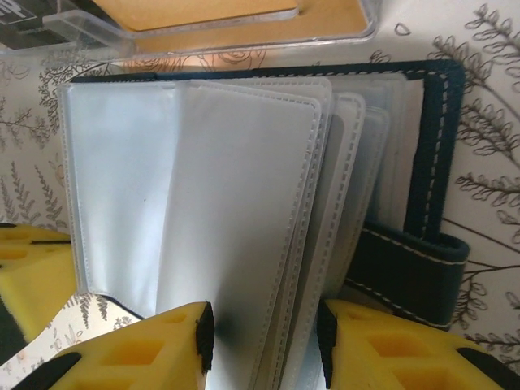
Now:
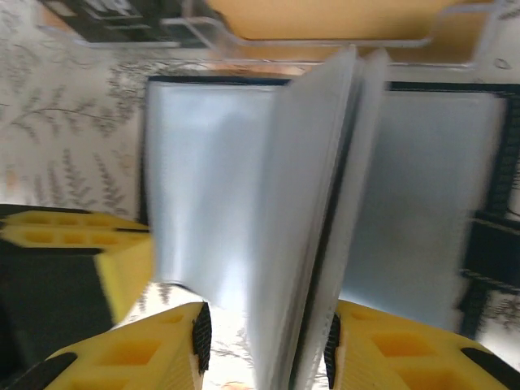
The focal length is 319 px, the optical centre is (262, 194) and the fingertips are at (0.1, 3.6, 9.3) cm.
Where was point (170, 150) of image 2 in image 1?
[82, 159]
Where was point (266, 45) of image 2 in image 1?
[158, 36]
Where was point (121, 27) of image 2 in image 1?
[29, 31]
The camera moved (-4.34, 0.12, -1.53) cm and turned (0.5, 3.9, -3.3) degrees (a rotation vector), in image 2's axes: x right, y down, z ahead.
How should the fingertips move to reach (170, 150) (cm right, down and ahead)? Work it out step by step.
Match in image 1: (82, 159)
Lens distortion: small
Corrected for the turn = (82, 159) rotated by (-0.5, -3.9, 3.3) degrees = (55, 149)
Parallax in x = 55 − 170 = -115 px
Pixels from centre = 55 − 262 = -207 px
Depth = (focal length × move right − pixels from centre × move ahead) ÷ parallax = (319 × (-4.34) − (-207) × (-1.53)) ÷ (-115) = (-1384.46 − 316.71) ÷ (-115) = -1701.17 ÷ (-115) = 14.8 cm
Right of the camera = (x − centre x) × depth ÷ focal length = (170 − 262) × 14.8 ÷ 319 = -4.3 cm
Down from the camera = (y − centre y) × depth ÷ focal length = (150 − 194) × 14.8 ÷ 319 = -2.0 cm
Offset = (right, down, depth) − fingertips = (-4.3, -2.0, 14.8) − (0.1, 3.6, 9.3) = (-4.4, -5.6, 5.5) cm
Would the fingertips close on that exact spot? no
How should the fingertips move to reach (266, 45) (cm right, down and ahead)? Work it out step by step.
Match in image 1: (158, 36)
Lens distortion: small
Corrected for the turn = (158, 36) rotated by (-0.5, -3.9, 3.3) degrees = (143, 29)
Parallax in x = 143 − 266 = -123 px
Pixels from centre = 143 − 262 = -119 px
Depth = (focal length × move right − pixels from centre × move ahead) ÷ parallax = (319 × (-4.34) − (-119) × (-1.53)) ÷ (-123) = (-1384.46 − 182.07) ÷ (-123) = -1566.53 ÷ (-123) = 12.7 cm
Right of the camera = (x − centre x) × depth ÷ focal length = (266 − 262) × 12.7 ÷ 319 = 0.2 cm
Down from the camera = (y − centre y) × depth ÷ focal length = (45 − 194) × 12.7 ÷ 319 = -5.9 cm
Offset = (right, down, depth) − fingertips = (0.2, -5.9, 12.7) − (0.1, 3.6, 9.3) = (0.1, -9.5, 3.4) cm
Would the fingertips close on that exact spot? no
